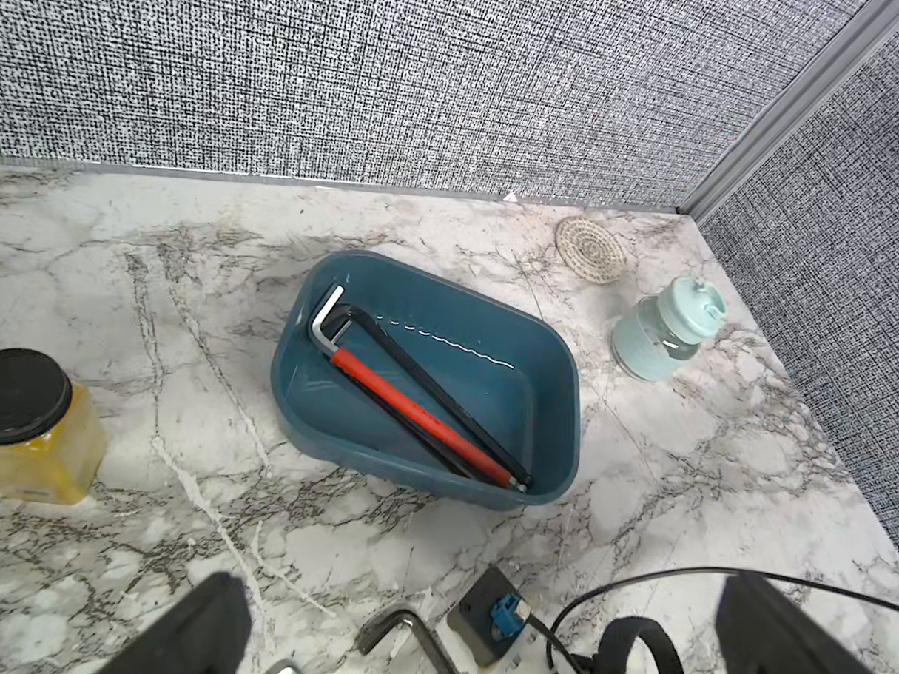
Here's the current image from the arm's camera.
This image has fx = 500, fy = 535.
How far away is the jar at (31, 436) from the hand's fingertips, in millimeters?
250 millimetres
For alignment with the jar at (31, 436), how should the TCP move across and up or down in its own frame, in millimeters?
209 millimetres to the left, then 66 millimetres down
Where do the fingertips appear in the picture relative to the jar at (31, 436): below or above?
below
